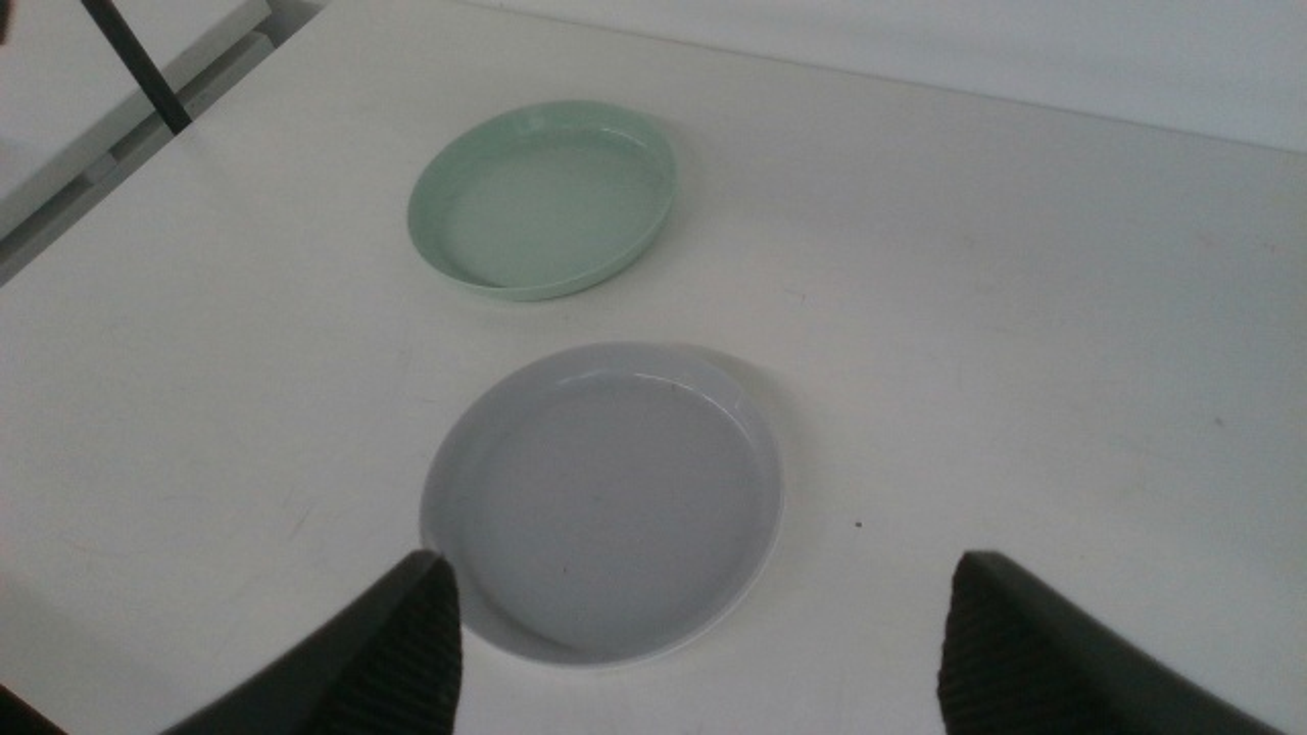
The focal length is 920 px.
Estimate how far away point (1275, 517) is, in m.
0.415
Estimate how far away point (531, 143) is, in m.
0.673
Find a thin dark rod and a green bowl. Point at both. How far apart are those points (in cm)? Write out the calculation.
Thin dark rod: at (133, 60), depth: about 73.7 cm
Green bowl: at (544, 199), depth: about 63.2 cm
Offset in the image plane: about 36.1 cm
Depth offset = 73.7 - 63.2 = 10.5 cm
Straight-line distance = sqrt(offset in the image plane^2 + depth offset^2) = sqrt(36.1^2 + 10.5^2) = 37.6 cm
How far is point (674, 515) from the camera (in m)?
0.463
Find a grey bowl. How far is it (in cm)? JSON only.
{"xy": [609, 497], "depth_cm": 47.6}
